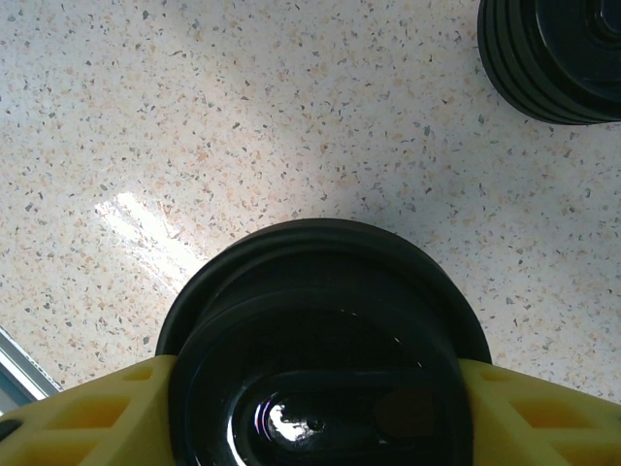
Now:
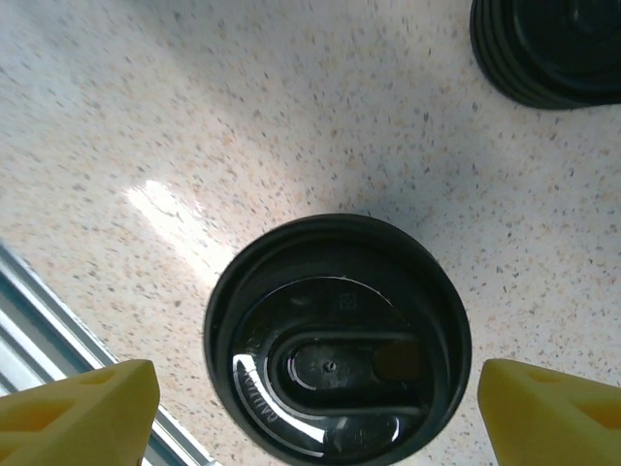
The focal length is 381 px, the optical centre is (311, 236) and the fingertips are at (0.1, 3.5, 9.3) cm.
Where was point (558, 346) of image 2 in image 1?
[575, 385]
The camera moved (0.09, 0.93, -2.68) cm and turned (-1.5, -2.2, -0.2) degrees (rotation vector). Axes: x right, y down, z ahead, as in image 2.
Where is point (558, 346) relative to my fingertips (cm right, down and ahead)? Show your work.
Same point in image 1: (575, 385)
Lens distortion: small
With the camera's turn undone = (575, 385) rotated by (1.5, 2.2, 0.2) degrees = (594, 379)
Parallax in x = 594 - 558 = 36 px
Pixels from centre = 594 - 311 = 283 px
Depth = (focal length * move right - pixels from centre * move ahead) / parallax = (381 * 0.09 - 283 * (-2.68)) / 36 = (34.29 - (-758.44)) / 36 = 792.73 / 36 = 22.0 cm
Right of the camera = (x - centre x) * depth / focal length = (558 - 311) * 22.0 / 381 = 14.3 cm
Down from the camera = (y - centre y) * depth / focal length = (346 - 236) * 22.0 / 381 = 6.4 cm
From the fingertips = (right, down, depth) - fingertips = (14.3, 6.4, 22.0) - (0.1, 3.5, 9.3) = (14.2, 2.9, 12.7) cm
Between the fingers? no
